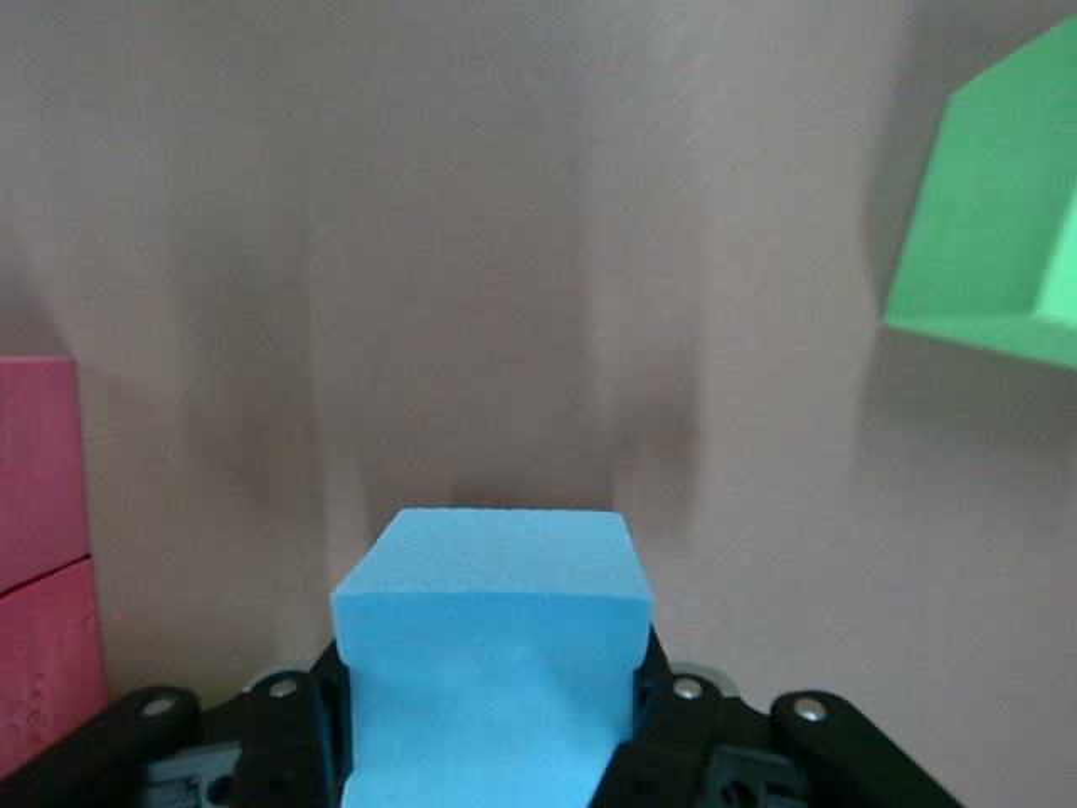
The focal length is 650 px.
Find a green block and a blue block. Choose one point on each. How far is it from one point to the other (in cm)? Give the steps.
Green block: pixel (985, 278), depth ≈ 13.7 cm
Blue block: pixel (495, 627), depth ≈ 11.7 cm
Offset across the image ≈ 12.2 cm
Depth offset = 13.7 − 11.7 = 2.0 cm
Distance = √(offset across the image² + depth offset²) = √(12.2² + 2.0²) = 12.4 cm
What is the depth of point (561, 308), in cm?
17.9
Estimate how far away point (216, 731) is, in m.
0.11
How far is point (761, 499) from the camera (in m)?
0.18
